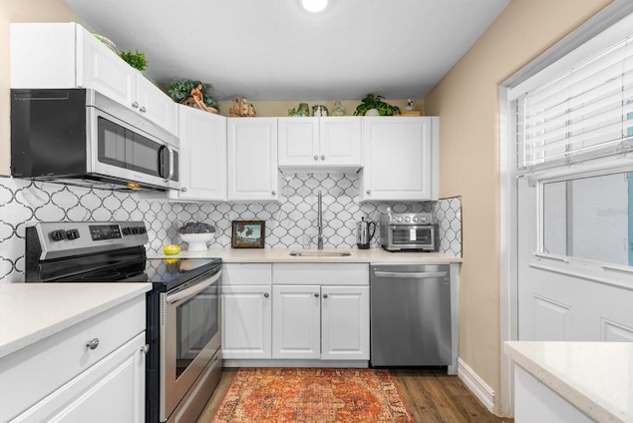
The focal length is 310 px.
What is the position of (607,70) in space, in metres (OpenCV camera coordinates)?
(1.17, -0.57, 1.27)

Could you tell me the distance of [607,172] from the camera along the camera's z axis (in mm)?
1297

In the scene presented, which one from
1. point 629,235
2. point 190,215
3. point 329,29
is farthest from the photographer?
point 190,215

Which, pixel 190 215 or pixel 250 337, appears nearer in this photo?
pixel 250 337

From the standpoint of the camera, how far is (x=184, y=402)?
1682mm

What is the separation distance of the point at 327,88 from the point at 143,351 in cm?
241

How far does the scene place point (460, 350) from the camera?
2371mm

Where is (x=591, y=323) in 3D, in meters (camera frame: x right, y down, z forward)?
(1.18, 0.48, 1.35)

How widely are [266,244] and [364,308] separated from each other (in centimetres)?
117

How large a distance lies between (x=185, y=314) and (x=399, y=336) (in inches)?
61.1

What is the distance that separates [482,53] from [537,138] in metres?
0.75

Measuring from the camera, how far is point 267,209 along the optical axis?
122 inches

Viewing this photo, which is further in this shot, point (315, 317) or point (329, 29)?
point (315, 317)

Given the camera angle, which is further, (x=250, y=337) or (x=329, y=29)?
(x=250, y=337)

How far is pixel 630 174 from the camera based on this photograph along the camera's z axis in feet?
3.99

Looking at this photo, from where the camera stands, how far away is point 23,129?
143 cm

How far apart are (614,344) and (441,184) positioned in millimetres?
2119

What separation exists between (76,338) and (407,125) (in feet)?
8.67

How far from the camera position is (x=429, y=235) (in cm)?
271

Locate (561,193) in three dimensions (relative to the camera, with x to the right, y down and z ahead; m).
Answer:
(1.22, -0.09, 1.56)

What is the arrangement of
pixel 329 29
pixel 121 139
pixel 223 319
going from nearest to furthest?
pixel 121 139 → pixel 329 29 → pixel 223 319

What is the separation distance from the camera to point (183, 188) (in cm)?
240

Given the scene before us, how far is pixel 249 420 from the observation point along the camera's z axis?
6.09 ft
